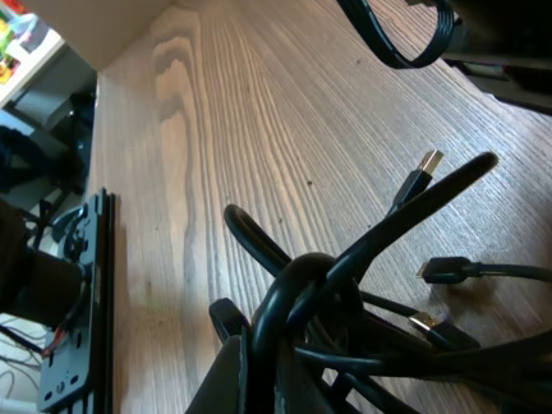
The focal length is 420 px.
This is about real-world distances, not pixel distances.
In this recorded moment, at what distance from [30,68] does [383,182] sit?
1929 millimetres

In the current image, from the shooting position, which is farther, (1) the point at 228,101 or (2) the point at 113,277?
(1) the point at 228,101

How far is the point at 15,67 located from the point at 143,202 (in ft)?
6.008

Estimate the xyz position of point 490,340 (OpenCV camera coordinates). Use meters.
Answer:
(0.106, 0.066, 0.207)

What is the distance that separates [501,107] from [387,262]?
0.397ft

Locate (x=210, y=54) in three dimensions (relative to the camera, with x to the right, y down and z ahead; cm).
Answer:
(-8.6, -20.0, 53.7)

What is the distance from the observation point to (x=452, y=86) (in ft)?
0.962

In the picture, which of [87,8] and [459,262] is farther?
[87,8]

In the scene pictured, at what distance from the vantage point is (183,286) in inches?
13.99

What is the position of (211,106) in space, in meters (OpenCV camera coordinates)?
(-0.074, -0.115, 0.472)

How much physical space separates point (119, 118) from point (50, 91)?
1610mm

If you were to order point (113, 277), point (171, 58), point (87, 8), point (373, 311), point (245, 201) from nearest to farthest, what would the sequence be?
point (373, 311)
point (245, 201)
point (113, 277)
point (171, 58)
point (87, 8)

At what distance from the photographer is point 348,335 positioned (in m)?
0.119

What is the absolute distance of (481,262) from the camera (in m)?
0.221

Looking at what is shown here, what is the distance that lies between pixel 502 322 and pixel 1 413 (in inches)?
93.01

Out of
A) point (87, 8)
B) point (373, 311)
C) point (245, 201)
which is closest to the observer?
point (373, 311)

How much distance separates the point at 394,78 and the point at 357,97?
32 millimetres

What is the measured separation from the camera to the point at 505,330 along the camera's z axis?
0.206 metres

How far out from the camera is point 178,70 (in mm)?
573

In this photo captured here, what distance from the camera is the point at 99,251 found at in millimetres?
422

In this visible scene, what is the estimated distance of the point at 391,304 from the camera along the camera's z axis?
240 mm

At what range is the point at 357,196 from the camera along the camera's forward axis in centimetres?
29.5

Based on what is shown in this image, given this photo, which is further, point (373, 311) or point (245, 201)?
point (245, 201)
